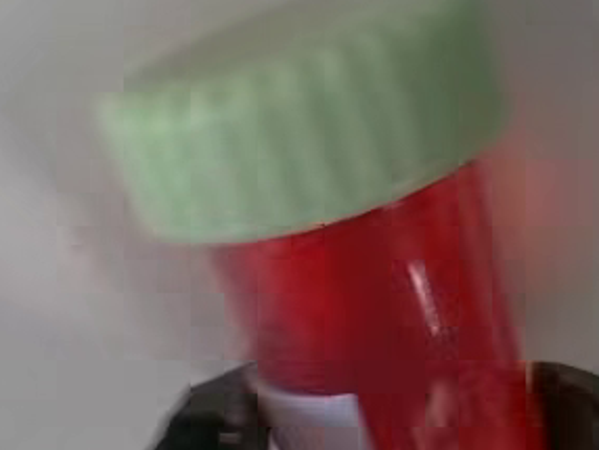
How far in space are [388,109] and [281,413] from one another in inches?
1.41

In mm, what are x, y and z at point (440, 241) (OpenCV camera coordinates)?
(14, 2, 80)

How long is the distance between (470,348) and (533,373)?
0.039ft

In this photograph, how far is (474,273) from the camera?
83mm

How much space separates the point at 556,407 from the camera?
91 millimetres

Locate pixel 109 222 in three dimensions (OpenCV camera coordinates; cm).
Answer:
(-2.0, 0.0, 9.1)

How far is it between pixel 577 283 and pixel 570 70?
23 millimetres

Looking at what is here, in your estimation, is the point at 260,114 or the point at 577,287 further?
the point at 577,287

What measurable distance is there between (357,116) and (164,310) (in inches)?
1.33

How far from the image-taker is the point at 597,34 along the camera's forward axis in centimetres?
9.1

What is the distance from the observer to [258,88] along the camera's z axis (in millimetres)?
72

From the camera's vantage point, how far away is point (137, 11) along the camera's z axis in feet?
0.28

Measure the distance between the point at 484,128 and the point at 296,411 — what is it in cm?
3.5

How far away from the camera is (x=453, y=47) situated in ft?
0.25

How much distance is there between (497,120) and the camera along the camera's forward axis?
0.08 metres

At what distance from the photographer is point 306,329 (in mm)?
82

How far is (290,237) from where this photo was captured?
80 millimetres

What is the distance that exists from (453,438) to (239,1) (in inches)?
1.94

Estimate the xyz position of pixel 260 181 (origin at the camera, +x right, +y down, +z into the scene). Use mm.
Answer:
(-3, -4, 73)
